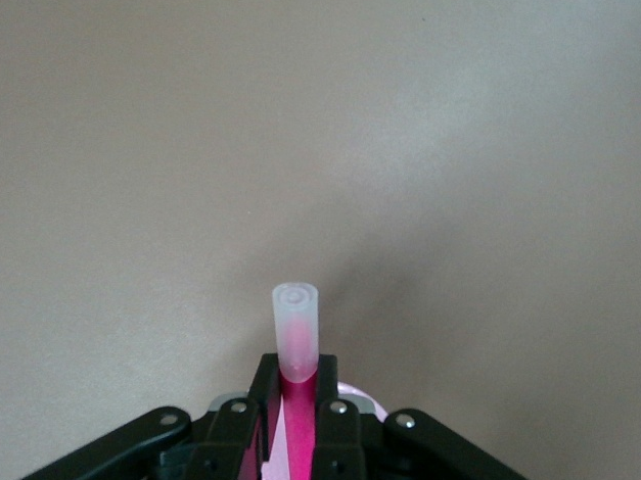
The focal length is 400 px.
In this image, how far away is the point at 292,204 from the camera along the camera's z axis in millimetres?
304

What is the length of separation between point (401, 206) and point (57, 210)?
0.826ft

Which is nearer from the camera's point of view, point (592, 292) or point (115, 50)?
point (115, 50)

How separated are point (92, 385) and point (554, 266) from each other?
361 mm

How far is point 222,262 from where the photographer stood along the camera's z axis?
287mm

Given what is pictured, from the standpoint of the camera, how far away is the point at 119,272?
0.274m

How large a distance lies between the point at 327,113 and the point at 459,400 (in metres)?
0.246

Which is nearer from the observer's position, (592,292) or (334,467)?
(334,467)

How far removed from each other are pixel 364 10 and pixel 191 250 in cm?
25.6

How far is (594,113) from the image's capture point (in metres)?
0.367

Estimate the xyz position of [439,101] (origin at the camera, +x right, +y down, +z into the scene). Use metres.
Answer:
(0.103, -0.120, 0.343)

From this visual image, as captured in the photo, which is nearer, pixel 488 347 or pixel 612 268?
pixel 488 347

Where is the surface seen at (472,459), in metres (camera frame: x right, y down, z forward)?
(0.037, 0.053, 0.094)

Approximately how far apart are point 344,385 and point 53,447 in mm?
188

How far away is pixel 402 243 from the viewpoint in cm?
31.1

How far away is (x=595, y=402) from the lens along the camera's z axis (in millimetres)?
310

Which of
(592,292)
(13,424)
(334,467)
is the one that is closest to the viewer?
(334,467)

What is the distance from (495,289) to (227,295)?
8.25 inches

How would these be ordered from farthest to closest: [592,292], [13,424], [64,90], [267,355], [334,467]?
[592,292]
[64,90]
[13,424]
[267,355]
[334,467]

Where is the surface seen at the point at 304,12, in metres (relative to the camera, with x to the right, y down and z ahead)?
(-0.014, -0.195, 0.339)

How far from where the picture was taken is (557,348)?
31.4 cm

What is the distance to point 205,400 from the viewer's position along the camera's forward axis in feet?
0.876

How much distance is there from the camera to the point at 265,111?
315 millimetres
